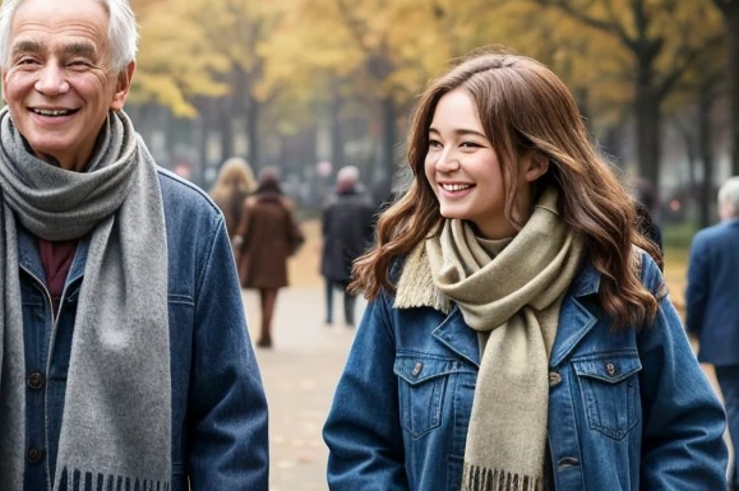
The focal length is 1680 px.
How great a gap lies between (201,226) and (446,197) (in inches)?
21.1

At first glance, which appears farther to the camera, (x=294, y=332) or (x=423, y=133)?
(x=294, y=332)

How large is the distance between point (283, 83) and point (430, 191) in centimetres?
4577

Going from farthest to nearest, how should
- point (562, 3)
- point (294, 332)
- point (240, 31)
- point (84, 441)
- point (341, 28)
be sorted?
point (240, 31) > point (341, 28) > point (562, 3) > point (294, 332) > point (84, 441)

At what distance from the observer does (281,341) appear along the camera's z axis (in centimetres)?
1825

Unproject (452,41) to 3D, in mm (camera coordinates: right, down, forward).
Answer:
(1616, -3986, 32962)

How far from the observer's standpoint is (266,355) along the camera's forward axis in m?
16.7

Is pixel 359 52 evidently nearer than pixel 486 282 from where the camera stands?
No

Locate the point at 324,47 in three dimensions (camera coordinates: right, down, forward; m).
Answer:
(-1.09, -4.82, 41.05)

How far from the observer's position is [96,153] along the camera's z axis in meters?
3.45

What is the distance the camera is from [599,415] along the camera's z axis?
130 inches

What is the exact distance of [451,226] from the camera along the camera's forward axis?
348 cm

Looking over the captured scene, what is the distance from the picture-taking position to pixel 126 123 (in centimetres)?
353

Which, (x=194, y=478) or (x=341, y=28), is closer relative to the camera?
(x=194, y=478)

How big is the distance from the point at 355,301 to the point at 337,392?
16.9 metres

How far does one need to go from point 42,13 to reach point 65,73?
5.2 inches

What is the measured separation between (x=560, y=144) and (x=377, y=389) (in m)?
0.62

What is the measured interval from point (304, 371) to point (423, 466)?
474 inches

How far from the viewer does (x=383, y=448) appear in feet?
11.4

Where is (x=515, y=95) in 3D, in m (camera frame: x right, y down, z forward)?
(0.29, -0.30, 3.39)

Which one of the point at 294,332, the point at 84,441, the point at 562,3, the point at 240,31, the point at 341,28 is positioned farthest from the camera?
the point at 240,31

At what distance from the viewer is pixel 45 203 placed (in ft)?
10.9

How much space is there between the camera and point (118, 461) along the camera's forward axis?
10.6 ft
